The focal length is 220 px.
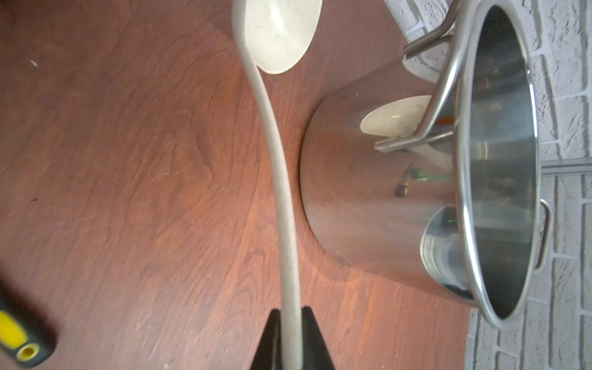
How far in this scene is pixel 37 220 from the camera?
131 millimetres

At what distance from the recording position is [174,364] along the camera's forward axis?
176mm

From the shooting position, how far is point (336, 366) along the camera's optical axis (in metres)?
0.293

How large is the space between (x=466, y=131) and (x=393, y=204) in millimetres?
62

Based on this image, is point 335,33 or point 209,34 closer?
point 209,34

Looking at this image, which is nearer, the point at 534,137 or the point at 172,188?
the point at 172,188

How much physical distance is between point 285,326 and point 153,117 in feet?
0.566

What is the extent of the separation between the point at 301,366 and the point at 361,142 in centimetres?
15.7

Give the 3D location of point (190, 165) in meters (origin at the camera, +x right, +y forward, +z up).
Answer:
(-0.090, 0.184, 0.015)

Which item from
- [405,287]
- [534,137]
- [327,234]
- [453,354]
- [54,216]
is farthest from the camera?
[453,354]

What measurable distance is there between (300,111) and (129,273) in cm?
21.6

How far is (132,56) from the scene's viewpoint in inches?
6.33

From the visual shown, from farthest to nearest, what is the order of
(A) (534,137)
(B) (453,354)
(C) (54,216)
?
(B) (453,354) → (A) (534,137) → (C) (54,216)

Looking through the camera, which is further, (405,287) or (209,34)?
(405,287)

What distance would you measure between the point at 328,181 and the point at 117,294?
190 millimetres

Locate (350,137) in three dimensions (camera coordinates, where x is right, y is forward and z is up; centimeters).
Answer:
(4.9, 19.7, 3.9)

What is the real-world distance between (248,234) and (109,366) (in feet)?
0.435

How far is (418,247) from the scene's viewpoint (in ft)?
0.523

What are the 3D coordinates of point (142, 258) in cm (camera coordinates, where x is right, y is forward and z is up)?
(-11.8, 16.4, -5.3)

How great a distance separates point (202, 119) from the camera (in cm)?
19.1

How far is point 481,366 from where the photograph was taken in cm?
60.9

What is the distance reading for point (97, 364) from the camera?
147 mm

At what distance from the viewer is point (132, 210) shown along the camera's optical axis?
160mm
